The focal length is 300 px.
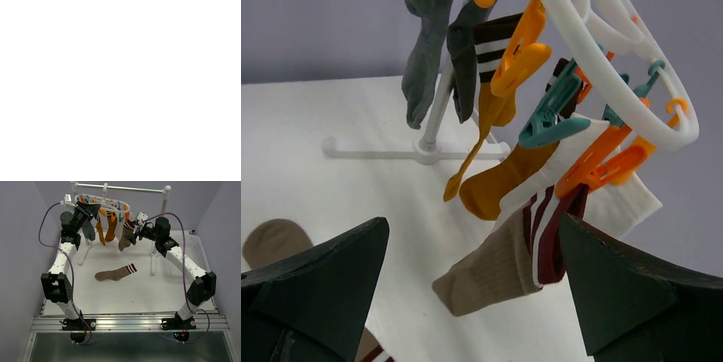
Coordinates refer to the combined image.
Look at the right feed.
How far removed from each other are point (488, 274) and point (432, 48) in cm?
25.1

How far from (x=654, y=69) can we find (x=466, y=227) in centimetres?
39.3

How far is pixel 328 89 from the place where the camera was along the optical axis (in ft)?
2.054

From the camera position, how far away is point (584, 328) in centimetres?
11.5

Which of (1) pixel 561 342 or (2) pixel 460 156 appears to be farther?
(2) pixel 460 156

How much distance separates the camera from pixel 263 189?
462 mm

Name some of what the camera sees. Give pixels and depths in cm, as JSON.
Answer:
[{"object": "orange clip", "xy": [595, 167], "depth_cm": 18.2}, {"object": "brown striped sock", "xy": [497, 272], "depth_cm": 24.2}]

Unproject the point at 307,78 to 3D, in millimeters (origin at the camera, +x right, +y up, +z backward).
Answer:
(-388, 231, -647)

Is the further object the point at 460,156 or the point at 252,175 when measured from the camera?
the point at 460,156

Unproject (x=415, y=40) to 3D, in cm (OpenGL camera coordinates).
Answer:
(-16.0, 33.6, -69.5)

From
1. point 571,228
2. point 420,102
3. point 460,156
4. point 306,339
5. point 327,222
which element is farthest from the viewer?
point 460,156

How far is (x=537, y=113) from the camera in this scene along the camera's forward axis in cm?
18.6

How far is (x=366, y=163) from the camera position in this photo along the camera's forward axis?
54.8 cm

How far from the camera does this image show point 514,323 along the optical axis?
1.531 feet

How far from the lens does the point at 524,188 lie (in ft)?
1.031

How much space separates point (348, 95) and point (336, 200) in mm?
267

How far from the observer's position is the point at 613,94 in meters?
0.139

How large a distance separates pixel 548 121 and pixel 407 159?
1.448 ft
